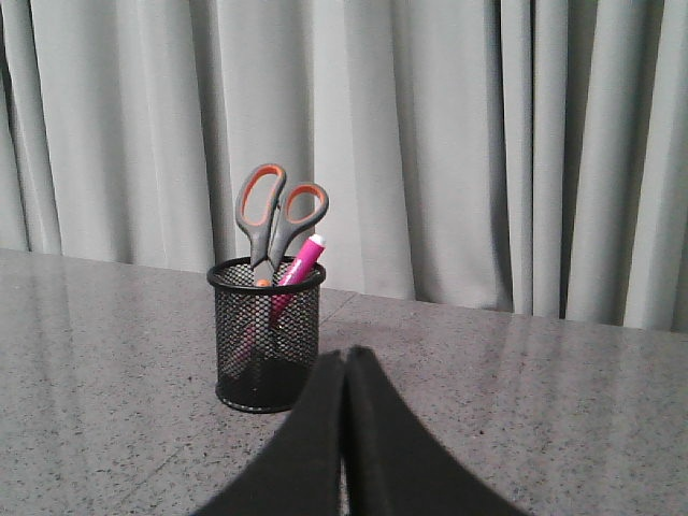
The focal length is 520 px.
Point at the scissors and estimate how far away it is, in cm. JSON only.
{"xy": [271, 233], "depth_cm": 44.9}
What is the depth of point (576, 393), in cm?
41.9
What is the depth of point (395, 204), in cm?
63.1
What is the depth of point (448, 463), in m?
0.071
